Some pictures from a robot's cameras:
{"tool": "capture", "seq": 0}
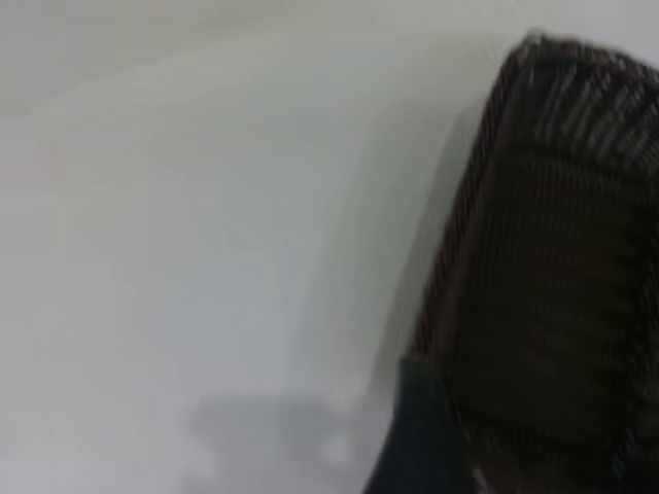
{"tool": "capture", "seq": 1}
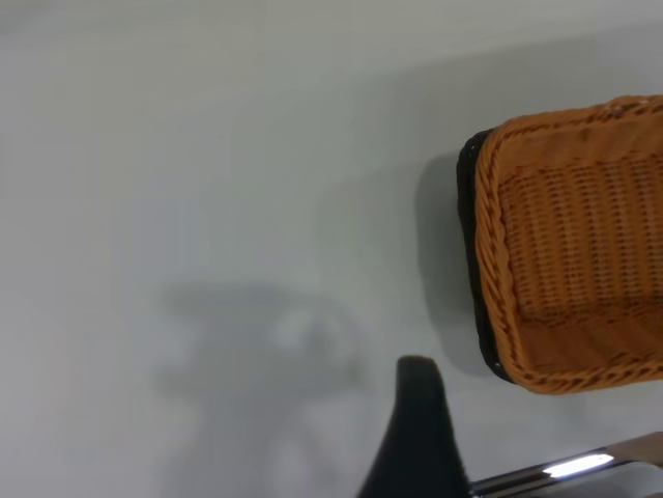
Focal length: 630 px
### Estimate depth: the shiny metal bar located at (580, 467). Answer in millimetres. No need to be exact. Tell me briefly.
It's 577 millimetres away.

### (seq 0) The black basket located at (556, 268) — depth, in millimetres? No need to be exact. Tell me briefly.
I'd say 492 millimetres.

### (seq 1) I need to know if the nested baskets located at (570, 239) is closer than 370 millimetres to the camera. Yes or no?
no

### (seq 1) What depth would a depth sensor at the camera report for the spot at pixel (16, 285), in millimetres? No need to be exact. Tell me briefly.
Approximately 545 millimetres.

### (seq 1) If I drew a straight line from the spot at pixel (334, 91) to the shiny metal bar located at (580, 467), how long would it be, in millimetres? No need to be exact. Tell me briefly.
407 millimetres or so.

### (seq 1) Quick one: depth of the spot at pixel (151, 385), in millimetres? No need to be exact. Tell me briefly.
It's about 549 millimetres away.

